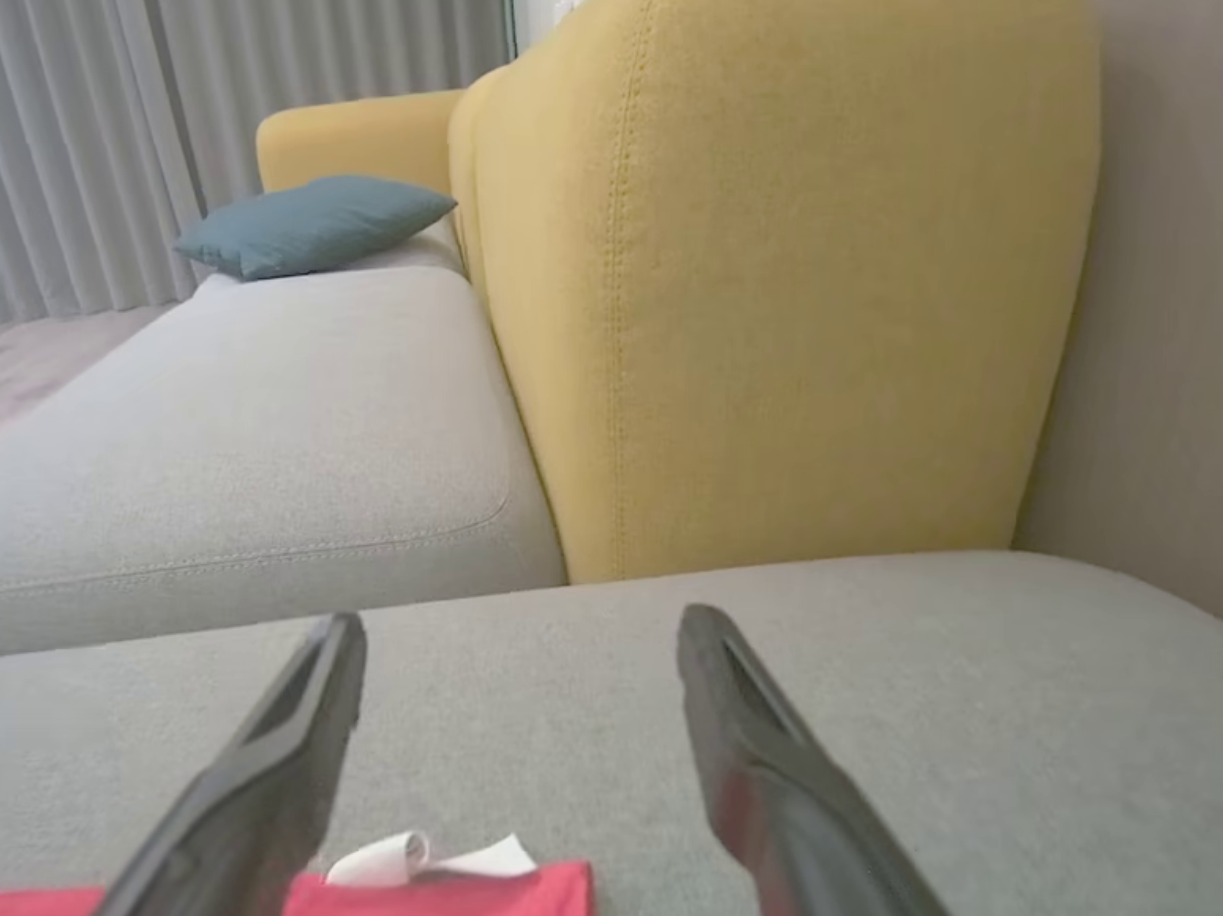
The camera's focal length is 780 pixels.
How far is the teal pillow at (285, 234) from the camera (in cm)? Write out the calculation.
Real span ≈ 51.2 cm
Edges: (196, 260), (434, 192)
Apparent span = sqrt((434 - 196)^2 + (260 - 192)^2) = 248 px
Depth = focal length * real span / apparent span = 780 * 51.2 / 248 = 161.0 cm
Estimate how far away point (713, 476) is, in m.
0.482
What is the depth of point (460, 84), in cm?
317.7
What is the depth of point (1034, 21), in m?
0.381
